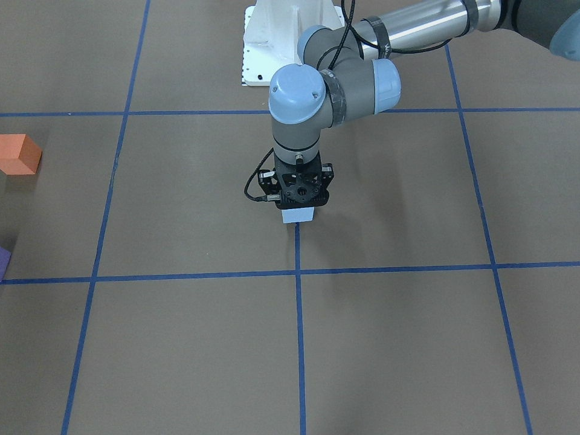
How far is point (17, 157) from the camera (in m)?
0.847
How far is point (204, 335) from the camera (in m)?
0.776
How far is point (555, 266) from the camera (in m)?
0.868
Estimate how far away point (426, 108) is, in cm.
102.2
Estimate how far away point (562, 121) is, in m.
1.020
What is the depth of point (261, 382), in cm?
74.7
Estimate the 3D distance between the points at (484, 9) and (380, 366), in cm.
66.1
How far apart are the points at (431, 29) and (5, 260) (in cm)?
90.0
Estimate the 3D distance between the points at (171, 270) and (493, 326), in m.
0.636
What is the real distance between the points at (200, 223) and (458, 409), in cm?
61.1
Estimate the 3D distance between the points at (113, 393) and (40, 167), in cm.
51.2
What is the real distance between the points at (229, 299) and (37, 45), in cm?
83.1
